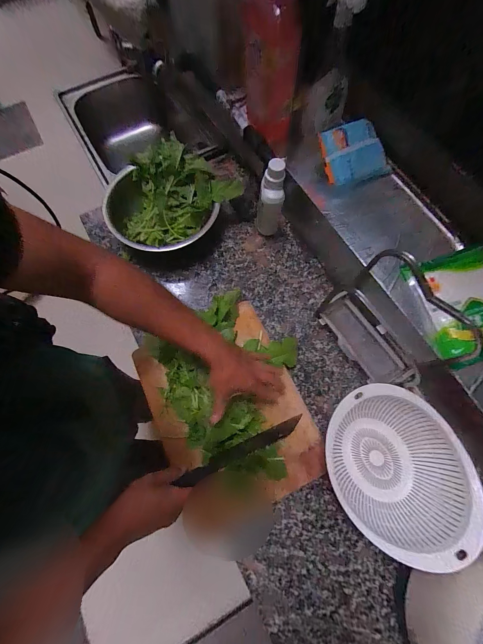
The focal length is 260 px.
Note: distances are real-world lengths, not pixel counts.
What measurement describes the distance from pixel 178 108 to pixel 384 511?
123.8 centimetres

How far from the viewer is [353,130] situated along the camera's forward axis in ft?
1.752

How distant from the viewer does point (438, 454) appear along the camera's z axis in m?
0.473

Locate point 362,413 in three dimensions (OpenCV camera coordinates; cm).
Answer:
(24.7, 18.8, 52.9)

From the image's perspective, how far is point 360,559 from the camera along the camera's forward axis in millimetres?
466

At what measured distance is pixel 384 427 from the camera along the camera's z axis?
0.524 m

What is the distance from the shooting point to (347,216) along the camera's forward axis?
1.882ft

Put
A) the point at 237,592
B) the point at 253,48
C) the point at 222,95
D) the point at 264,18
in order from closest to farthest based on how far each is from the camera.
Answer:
the point at 264,18 → the point at 253,48 → the point at 222,95 → the point at 237,592

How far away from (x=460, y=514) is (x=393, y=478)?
3.92 inches

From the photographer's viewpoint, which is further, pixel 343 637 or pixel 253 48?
pixel 253 48

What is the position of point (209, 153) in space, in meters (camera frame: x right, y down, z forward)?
(-0.097, -0.503, 0.784)

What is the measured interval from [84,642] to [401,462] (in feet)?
4.568

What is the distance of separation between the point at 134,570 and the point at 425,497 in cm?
127.4

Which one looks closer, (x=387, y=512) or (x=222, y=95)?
(x=387, y=512)

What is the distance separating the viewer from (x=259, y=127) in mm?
632

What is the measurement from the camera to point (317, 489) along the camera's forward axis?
0.504 m

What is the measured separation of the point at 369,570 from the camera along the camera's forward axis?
0.460m

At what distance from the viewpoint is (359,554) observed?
0.469 metres

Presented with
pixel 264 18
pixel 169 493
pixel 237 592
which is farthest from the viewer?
pixel 237 592

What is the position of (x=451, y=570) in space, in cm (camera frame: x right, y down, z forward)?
(30.6, 36.3, 37.4)

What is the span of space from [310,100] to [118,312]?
0.581 metres

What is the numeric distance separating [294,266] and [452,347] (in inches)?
14.27
